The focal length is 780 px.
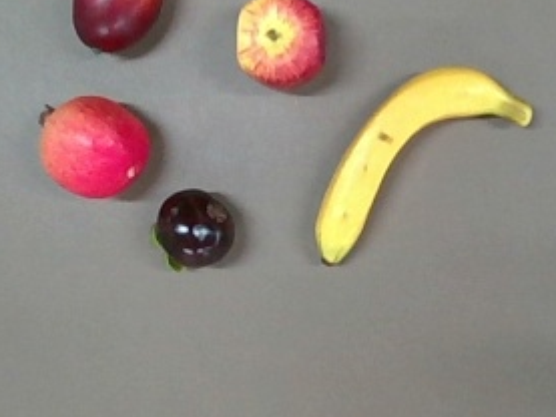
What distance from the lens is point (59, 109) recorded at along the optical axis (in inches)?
23.26

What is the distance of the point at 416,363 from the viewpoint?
0.616 meters

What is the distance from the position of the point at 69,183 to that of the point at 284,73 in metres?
0.182

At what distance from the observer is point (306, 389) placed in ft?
2.070

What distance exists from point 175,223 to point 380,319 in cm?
17.9

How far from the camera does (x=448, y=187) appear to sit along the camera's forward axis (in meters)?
0.606

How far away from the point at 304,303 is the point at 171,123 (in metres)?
0.181

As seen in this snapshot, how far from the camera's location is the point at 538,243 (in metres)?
0.597

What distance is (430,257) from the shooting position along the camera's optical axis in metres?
0.610

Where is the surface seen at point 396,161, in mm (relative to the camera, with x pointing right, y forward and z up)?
(94, 611, 37)

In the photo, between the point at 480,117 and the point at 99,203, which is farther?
the point at 99,203

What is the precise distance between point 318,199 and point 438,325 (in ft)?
0.456

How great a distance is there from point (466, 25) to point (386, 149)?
0.120 m

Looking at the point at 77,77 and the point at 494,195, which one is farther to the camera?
the point at 77,77

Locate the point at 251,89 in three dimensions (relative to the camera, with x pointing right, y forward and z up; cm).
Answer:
(-2.0, 62.5, 9.5)

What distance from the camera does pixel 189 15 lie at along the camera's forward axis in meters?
0.629

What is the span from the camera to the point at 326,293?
24.58 inches

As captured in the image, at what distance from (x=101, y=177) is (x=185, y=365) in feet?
0.568

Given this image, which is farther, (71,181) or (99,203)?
(99,203)

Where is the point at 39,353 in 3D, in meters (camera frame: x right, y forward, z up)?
(-0.201, 0.663, -0.123)

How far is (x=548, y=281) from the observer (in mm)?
597
